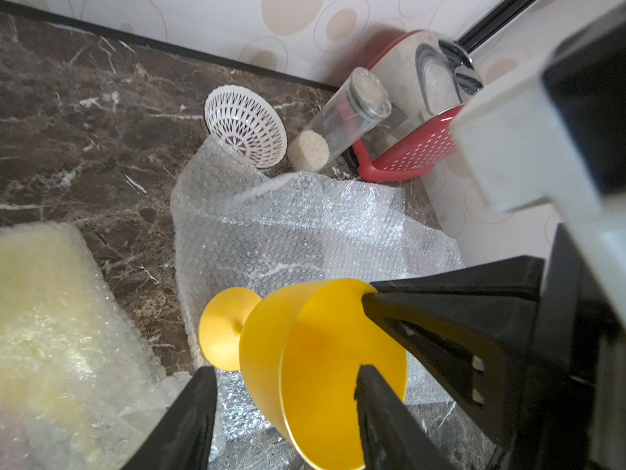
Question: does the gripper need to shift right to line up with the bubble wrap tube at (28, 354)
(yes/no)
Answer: no

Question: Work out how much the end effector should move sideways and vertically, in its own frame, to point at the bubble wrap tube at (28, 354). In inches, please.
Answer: 5.8 in to the left; 1.7 in down

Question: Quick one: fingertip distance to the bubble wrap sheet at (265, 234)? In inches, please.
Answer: 11.1 in

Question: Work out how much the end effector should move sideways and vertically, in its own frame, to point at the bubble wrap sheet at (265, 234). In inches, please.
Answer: 1.0 in to the left; 3.5 in down

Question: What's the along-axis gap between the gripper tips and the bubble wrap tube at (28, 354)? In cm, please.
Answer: 4.6 cm

